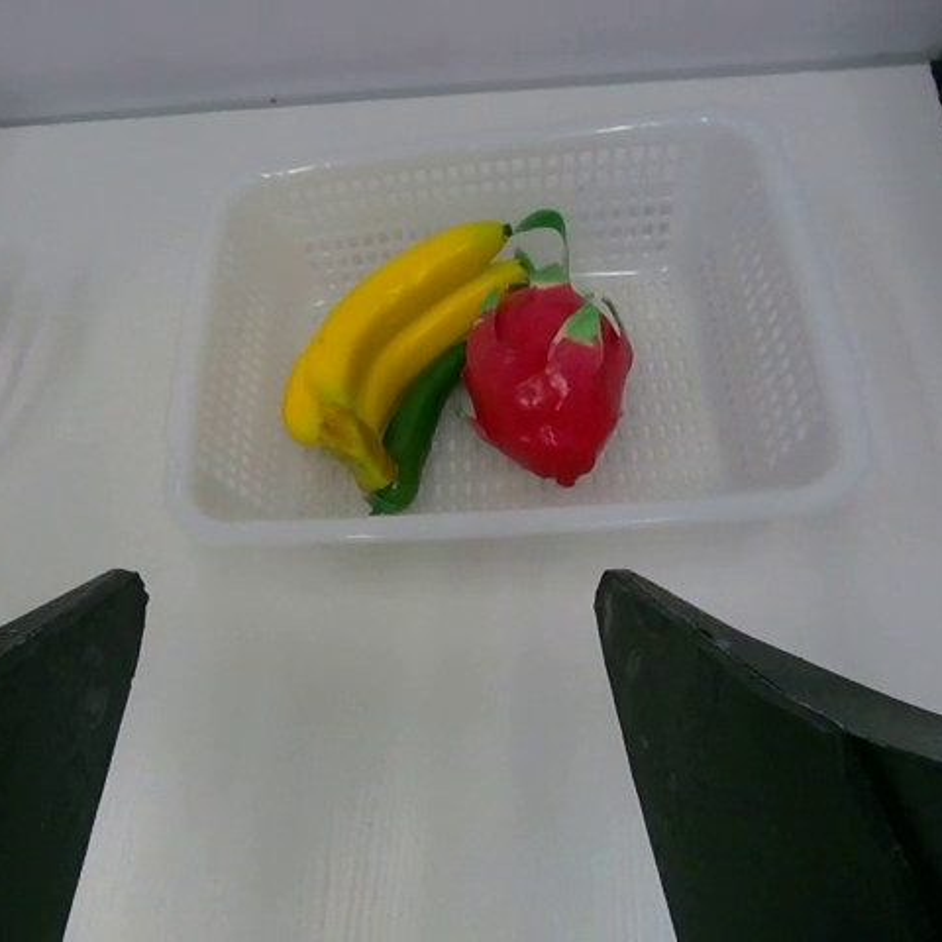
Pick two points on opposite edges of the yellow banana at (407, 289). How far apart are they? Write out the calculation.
Physical size ≈ 14.3 cm
Endpoints: (312, 390), (470, 223)
Size in the image = √((470 − 312)² + (390 − 223)²) = 230 px
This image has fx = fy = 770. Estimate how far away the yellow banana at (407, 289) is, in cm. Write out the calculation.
Distance from the camera = focal length × physical size ÷ size in the image = 770 × 14.3 ÷ 230 = 47.9 cm
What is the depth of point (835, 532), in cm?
43.7
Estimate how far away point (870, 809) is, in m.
0.067
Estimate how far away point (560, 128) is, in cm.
47.4
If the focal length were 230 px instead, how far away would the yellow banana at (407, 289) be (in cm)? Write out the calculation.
Distance from the camera = focal length × physical size ÷ size in the image = 230 × 14.3 ÷ 230 = 14.3 cm
